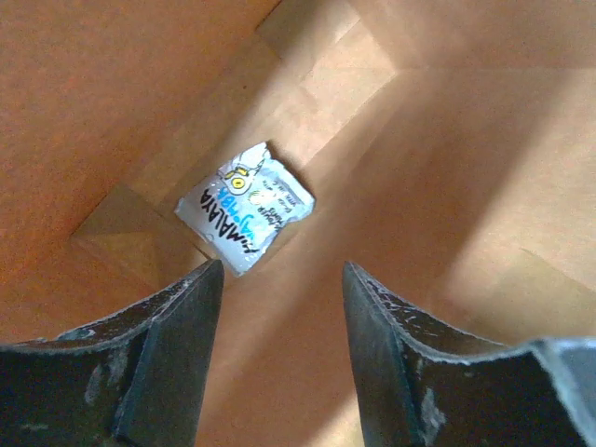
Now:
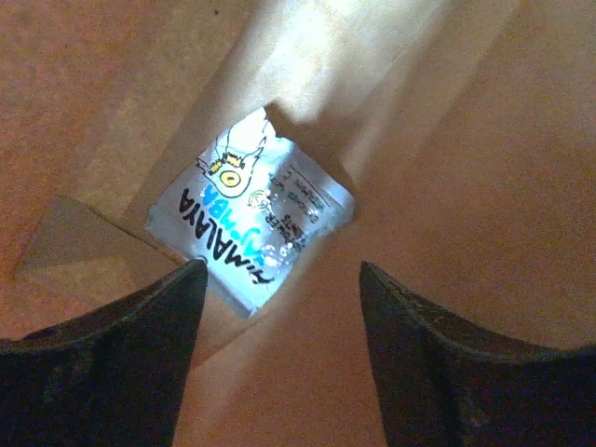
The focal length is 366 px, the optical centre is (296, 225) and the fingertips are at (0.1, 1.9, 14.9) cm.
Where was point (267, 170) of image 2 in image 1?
[262, 179]
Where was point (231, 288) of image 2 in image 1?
[228, 256]
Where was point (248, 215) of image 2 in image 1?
[247, 206]
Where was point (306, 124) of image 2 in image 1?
[290, 154]
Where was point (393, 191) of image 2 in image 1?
[336, 195]
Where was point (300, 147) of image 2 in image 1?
[284, 167]
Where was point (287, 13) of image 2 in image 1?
[284, 93]
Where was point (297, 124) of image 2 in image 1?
[284, 153]
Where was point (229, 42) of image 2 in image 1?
[249, 103]
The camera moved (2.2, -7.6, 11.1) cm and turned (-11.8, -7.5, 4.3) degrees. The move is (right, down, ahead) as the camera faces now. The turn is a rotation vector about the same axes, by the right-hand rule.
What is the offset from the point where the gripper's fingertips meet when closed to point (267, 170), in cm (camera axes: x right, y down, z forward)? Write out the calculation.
Match in image 1: (262, 179)
Lens distortion: small
With the camera's turn undone = (262, 179) rotated by (11.8, 7.5, -4.3) degrees = (303, 101)
Parallax in y = 101 - 170 = -69 px
Pixels from centre = 101 - 225 = -124 px
Depth = (focal length * move down - pixels from centre * move ahead) / parallax = (366 * (-7.6) - (-124) * 11.1) / (-69) = (-2781.6 - (-1376.4)) / (-69) = -1405.2 / (-69) = 20.4 cm
Right of the camera = (x - centre x) * depth / focal length = (267 - 296) * 20.4 / 366 = -1.6 cm
Down from the camera = (y - centre y) * depth / focal length = (170 - 225) * 20.4 / 366 = -3.1 cm
From the fingertips = (right, down, depth) - fingertips = (-1.6, -3.1, 20.4) - (0.1, 1.9, 14.9) = (-1.7, -5.0, 5.5) cm
If I closed now, would that point be between the fingertips? no
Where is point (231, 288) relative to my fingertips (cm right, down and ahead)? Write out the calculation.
Match in image 1: (228, 256)
Lens distortion: small
With the camera's turn undone = (228, 256) rotated by (11.8, 7.5, -4.3) degrees = (276, 184)
Parallax in y = 184 - 288 = -104 px
Pixels from centre = 184 - 225 = -41 px
Depth = (focal length * move down - pixels from centre * move ahead) / parallax = (366 * (-7.6) - (-41) * 11.1) / (-104) = (-2781.6 - (-455.1)) / (-104) = -2326.5 / (-104) = 22.4 cm
Right of the camera = (x - centre x) * depth / focal length = (231 - 296) * 22.4 / 366 = -4.0 cm
Down from the camera = (y - centre y) * depth / focal length = (288 - 225) * 22.4 / 366 = 3.9 cm
From the fingertips = (right, down, depth) - fingertips = (-4.0, 3.9, 22.4) - (0.1, 1.9, 14.9) = (-4.1, 2.0, 7.5) cm
If I closed now, would that point be between the fingertips? no
